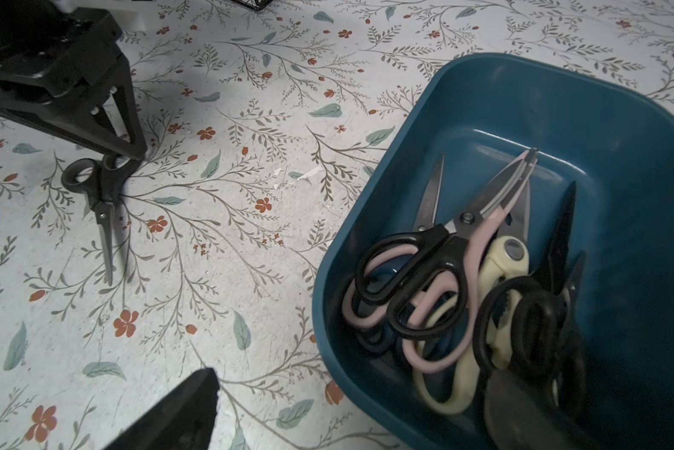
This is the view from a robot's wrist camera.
Q1. What advance is still needed to bring the fingertips level with the black-handled scissors at x=102, y=184?
(A) 171 millimeters
(B) 79 millimeters
A1. (A)

Q2. The black-handled scissors at x=102, y=184 — how much sideways and how much up or down to line up?
(A) 221 millimeters right, 3 millimeters up
(B) 221 millimeters left, 3 millimeters up
A2. (B)

